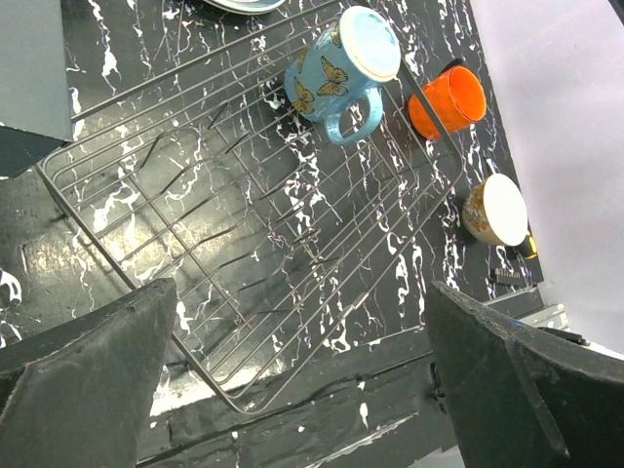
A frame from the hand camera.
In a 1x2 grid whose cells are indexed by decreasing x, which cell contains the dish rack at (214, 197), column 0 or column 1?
column 1
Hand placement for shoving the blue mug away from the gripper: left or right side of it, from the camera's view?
left
